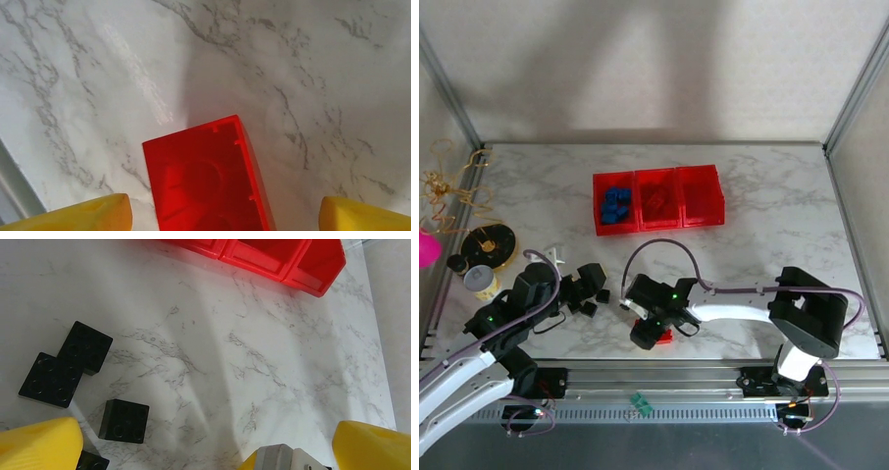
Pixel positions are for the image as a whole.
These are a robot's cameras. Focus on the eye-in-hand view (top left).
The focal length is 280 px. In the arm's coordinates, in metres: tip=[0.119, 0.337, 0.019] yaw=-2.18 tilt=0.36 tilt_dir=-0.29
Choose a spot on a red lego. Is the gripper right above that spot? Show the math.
Red lego: pixel (204, 192)
Spot straight below the gripper: (225, 209)
Error right in the picture ≈ -0.004 m
Error up in the picture ≈ 0.012 m
Picture right, in the arm's axes = (cos(yaw), sin(yaw)) = (cos(-2.18), sin(-2.18)) = (-0.572, -0.820)
Picture up, in the arm's axes = (-sin(yaw), cos(yaw)) = (0.820, -0.572)
Move = error right × picture right + error up × picture up = -0.004 × (-0.572, -0.820) + 0.012 × (0.820, -0.572) = (0.012, -0.004) m
Target = tip + move = (0.119, 0.337) + (0.012, -0.004) = (0.131, 0.333) m
Distance to move = √(0.012² + (-0.004)²) = 0.013 m
Lined up (within 0.02 m)? 0.013 < 0.02, so yes
